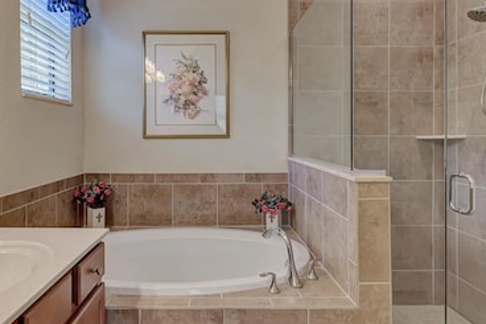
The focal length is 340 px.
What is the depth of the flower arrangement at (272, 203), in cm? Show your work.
Edge pixels: (251, 205), (291, 202)
True size ≈ 28.5 cm
Apparent size = √((291 − 251)² + (205 − 202)²) = 40 px
Distance = focal length × true size / apparent size = 340 × 28.5 / 40 = 242.2 cm
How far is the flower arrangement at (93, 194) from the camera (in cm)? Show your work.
Edge pixels: (73, 194), (112, 194)
True size ≈ 27.8 cm
Apparent size = 112 − 73 = 39 px
Distance = focal length × true size / apparent size = 340 × 27.8 / 39 = 242.4 cm
